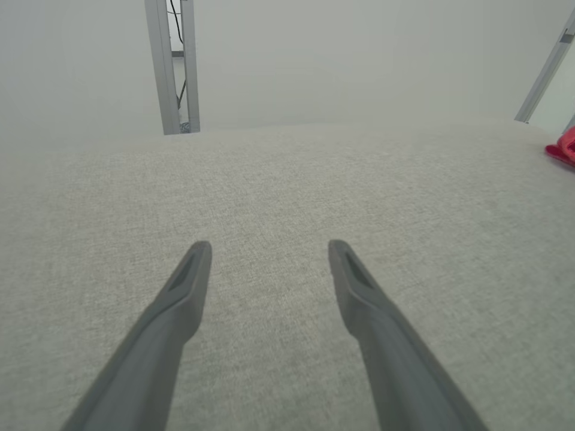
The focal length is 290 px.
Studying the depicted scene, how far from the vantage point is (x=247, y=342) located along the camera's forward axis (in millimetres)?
115

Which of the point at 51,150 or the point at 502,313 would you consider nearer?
the point at 502,313

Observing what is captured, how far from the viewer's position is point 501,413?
0.11 meters

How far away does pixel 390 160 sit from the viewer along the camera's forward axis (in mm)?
262

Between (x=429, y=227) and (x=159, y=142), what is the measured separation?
0.778 ft

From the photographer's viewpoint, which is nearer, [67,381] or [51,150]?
[67,381]

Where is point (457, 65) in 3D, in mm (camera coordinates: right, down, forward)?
(389, -345, 676)

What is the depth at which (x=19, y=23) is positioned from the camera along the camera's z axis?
35.3 centimetres

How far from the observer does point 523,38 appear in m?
0.69

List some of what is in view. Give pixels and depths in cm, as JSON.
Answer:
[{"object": "grey post", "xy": [173, 66], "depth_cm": 47.2}]

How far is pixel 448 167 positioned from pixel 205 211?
211mm

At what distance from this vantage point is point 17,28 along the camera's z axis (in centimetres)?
35.5

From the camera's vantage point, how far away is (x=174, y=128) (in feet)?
1.74

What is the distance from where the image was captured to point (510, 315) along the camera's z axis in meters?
0.14

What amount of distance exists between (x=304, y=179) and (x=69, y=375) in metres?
0.17

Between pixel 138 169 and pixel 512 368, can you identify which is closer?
pixel 512 368

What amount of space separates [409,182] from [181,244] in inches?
6.74

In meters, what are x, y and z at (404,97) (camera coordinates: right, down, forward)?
(0.268, -0.272, 0.682)
